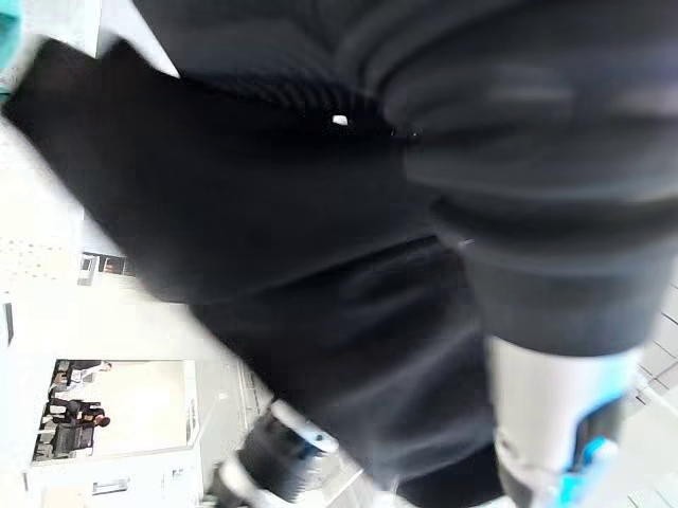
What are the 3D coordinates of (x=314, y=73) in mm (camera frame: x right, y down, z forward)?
(-9, -55, 91)

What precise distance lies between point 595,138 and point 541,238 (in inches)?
0.85

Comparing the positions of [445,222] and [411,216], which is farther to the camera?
[411,216]

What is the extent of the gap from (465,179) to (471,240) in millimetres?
14

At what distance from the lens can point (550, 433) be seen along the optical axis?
8.7 cm

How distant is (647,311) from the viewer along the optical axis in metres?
0.07

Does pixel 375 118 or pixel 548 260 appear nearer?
pixel 548 260

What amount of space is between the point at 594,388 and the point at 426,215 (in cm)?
6.4

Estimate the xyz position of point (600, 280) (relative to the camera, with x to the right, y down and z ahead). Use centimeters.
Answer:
(5.0, 0.2, 6.5)

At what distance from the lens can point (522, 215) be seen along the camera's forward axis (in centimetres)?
6.6

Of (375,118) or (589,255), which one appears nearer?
(589,255)

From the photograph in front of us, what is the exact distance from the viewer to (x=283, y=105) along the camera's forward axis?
0.12 m

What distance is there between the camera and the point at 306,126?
0.429 feet

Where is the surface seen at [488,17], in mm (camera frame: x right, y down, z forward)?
(22, -39, 51)

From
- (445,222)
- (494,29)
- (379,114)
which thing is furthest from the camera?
(379,114)

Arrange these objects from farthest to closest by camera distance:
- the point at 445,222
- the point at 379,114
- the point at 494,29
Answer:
the point at 379,114
the point at 445,222
the point at 494,29

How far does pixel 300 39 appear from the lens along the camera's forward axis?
0.08 meters

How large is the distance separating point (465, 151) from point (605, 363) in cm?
5.7

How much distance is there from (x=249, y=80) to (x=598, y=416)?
0.14 metres

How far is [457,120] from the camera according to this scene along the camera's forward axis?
0.07 metres

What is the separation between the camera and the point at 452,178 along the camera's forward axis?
71 millimetres

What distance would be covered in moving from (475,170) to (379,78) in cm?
2.7

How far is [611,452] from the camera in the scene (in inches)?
3.35
